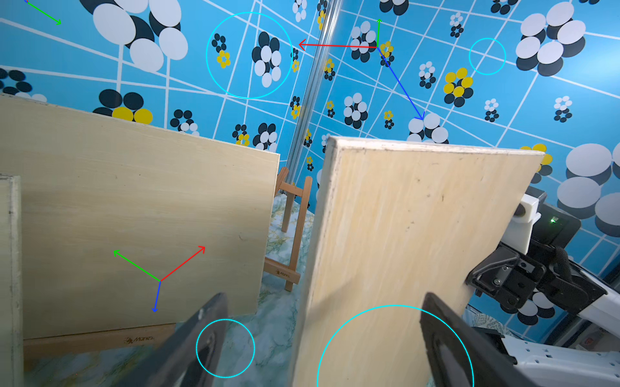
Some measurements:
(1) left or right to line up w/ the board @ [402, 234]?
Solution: right
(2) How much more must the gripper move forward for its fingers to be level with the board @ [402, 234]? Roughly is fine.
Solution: 5 centimetres
